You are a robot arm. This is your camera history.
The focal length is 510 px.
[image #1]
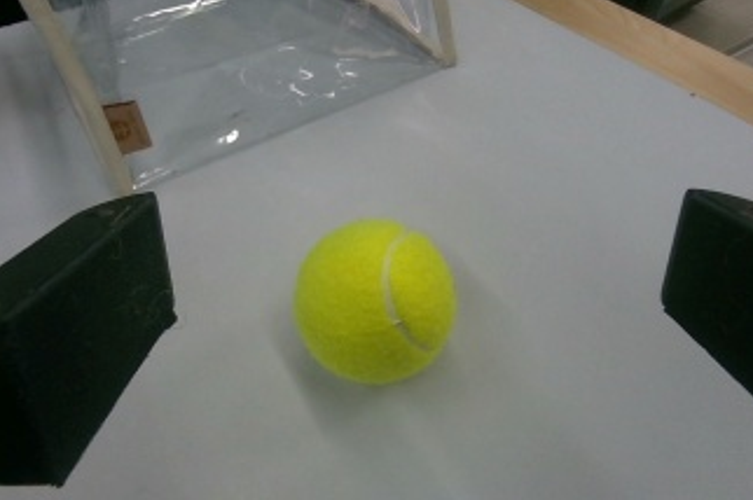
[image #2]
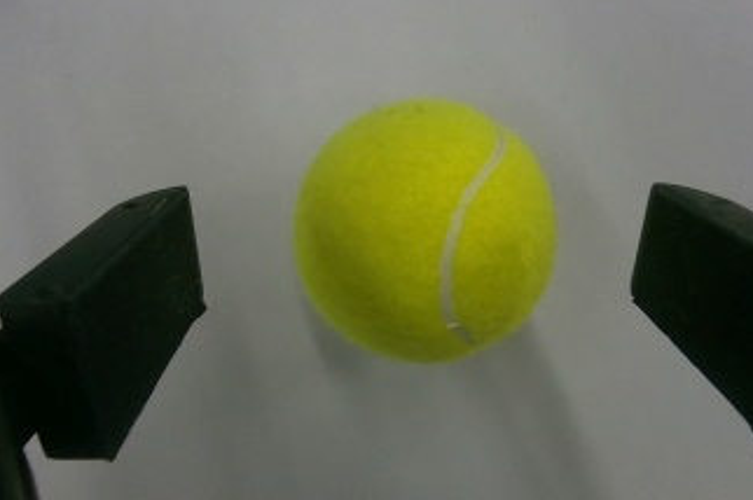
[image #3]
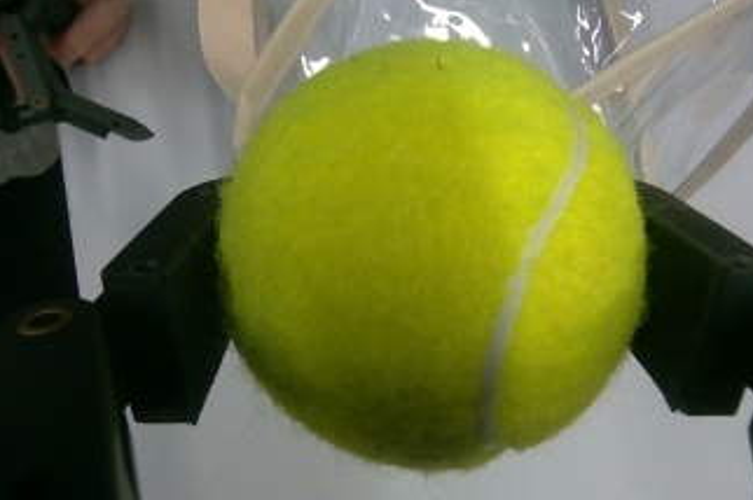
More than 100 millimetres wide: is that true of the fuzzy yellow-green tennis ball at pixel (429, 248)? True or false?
false

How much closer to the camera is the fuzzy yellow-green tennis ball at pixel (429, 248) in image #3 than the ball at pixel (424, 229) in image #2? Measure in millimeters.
39 millimetres

